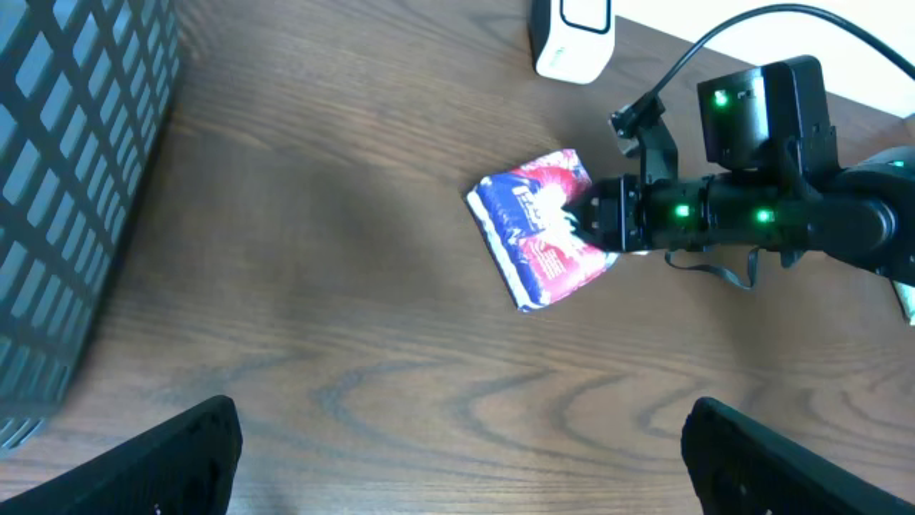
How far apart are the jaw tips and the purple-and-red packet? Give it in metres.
0.354 metres.
